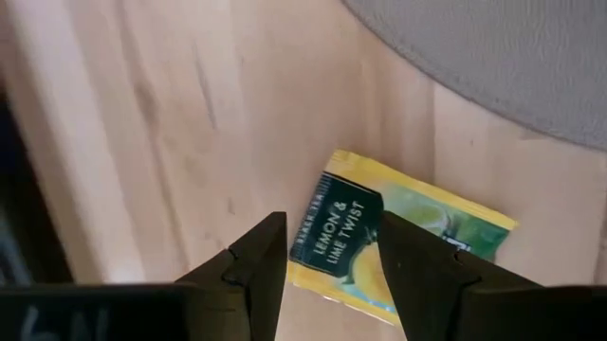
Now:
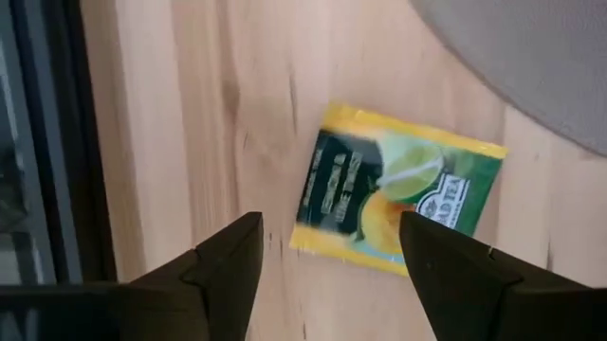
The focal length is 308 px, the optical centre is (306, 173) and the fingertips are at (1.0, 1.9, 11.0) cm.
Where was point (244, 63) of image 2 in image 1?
[153, 68]
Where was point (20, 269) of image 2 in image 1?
out of view
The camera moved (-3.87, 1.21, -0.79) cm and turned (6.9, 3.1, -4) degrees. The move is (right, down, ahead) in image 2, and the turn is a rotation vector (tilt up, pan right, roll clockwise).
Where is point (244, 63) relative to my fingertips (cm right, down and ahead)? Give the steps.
In image 1: (153, 68)
Lens distortion: small
Without the rotation = (153, 68) rotated by (-6.9, -3.1, 4) degrees = (144, 95)
Shift in x = 144 − 244 = -100 px
Pixels from centre = 144 − 306 = -162 px
Depth = (focal length × move right − pixels from centre × move ahead) / shift = (308 × (-3.87) − (-162) × (-0.79)) / (-100) = (-1191.96 − 127.98) / (-100) = -1319.94 / (-100) = 13.2 cm
Right of the camera = (x − centre x) × depth / focal length = (244 − 306) × 13.2 / 308 = -2.7 cm
Down from the camera = (y − centre y) × depth / focal length = (63 − 173) × 13.2 / 308 = -4.7 cm
Offset = (right, down, depth) − fingertips = (-2.7, -4.7, 13.2) − (1.0, 1.9, 11.0) = (-3.7, -6.6, 2.2) cm
Between the fingers? no
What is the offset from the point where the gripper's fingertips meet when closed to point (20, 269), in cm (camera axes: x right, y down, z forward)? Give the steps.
In image 1: out of view, so can't triangulate
Estimated depth ≈ 13.9 cm
Right of the camera = (x − centre x) × depth / focal length = (20 − 306) × 13.9 / 308 = -12.9 cm
Down from the camera = (y − centre y) × depth / focal length = (269 − 173) × 13.9 / 308 = 4.3 cm
Offset = (right, down, depth) − fingertips = (-12.9, 4.3, 13.9) − (1.0, 1.9, 11.0) = (-13.9, 2.4, 2.9) cm
Between the fingers? no
